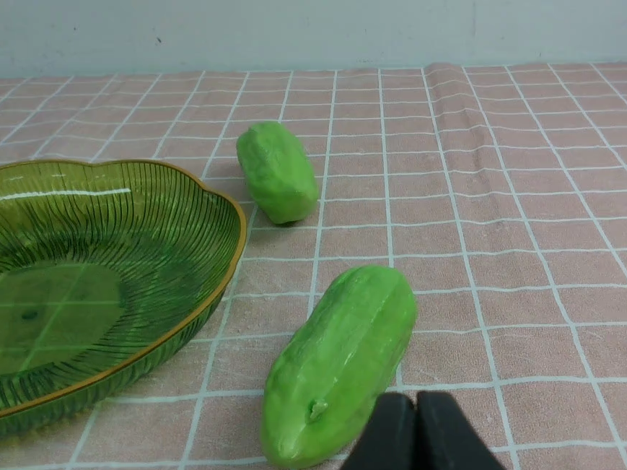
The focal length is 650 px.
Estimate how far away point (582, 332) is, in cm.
36.3
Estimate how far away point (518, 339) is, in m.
0.357
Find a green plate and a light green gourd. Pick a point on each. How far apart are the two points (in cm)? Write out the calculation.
Green plate: at (192, 217), depth ≈ 43.0 cm
Light green gourd: at (277, 172), depth ≈ 43.3 cm
Offset across the image ≈ 6.3 cm
Depth offset = 43.3 − 43.0 = 0.3 cm
Straight-line distance = √(offset across the image² + depth offset²) = √(6.3² + 0.3²) = 6.3 cm
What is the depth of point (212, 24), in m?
0.698
